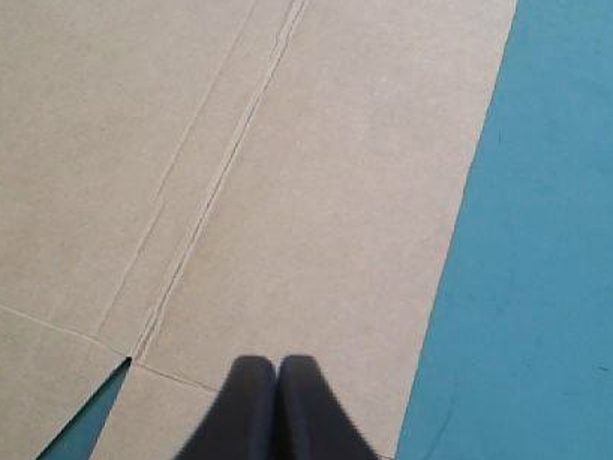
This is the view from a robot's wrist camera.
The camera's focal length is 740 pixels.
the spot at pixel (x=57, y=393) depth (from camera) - 10.3 inches.
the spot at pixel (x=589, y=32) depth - 14.6 inches.
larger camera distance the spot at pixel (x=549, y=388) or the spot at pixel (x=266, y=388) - The spot at pixel (x=549, y=388).
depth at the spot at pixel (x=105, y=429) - 10.2 inches.
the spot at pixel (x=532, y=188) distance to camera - 12.8 inches.
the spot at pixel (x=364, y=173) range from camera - 12.6 inches.
